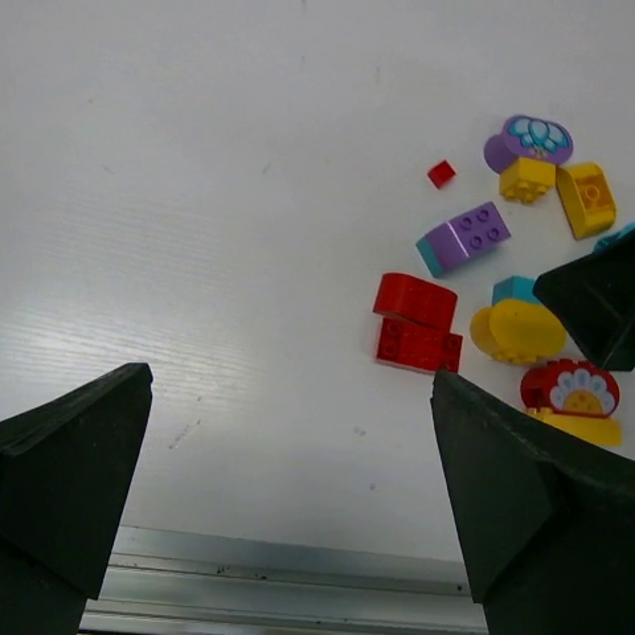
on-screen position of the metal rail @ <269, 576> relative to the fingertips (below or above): Below.
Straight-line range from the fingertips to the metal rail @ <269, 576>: 10.2 inches.
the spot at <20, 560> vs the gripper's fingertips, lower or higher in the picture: Lower.
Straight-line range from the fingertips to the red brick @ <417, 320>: 9.9 inches.
